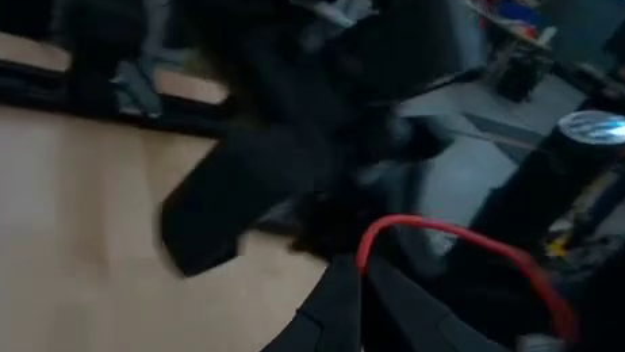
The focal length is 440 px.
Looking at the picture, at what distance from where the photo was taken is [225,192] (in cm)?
13.4

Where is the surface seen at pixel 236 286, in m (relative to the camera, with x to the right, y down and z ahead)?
(-0.077, 0.111, 0.439)

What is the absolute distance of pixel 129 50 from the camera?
0.521 m

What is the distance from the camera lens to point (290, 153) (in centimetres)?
14.5

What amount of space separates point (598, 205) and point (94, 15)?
111.00 inches

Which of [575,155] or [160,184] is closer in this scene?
[160,184]

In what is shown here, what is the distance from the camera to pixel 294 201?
137 millimetres

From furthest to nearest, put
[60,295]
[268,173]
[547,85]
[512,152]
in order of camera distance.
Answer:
[547,85] → [512,152] → [60,295] → [268,173]

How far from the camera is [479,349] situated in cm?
6.0

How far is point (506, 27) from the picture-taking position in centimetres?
528.9

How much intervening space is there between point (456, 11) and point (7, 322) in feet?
1.187

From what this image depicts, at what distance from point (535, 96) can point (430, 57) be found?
19.236 feet

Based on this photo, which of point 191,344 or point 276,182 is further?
point 191,344

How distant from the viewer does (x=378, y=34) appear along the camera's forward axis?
18.5 cm

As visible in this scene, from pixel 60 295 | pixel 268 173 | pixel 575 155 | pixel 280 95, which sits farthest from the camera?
pixel 575 155

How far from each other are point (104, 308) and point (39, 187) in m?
0.157

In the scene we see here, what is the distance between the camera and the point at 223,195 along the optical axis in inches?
5.29

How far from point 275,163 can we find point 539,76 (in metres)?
5.872

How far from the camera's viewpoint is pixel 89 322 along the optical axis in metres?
0.345

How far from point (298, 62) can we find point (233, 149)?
0.267ft

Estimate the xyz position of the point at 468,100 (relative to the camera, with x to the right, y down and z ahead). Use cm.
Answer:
(168.9, -80.7, 476.1)

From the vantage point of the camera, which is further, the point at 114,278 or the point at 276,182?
the point at 114,278

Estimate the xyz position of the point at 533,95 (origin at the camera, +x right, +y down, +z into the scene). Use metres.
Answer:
(2.689, -0.975, 5.329)
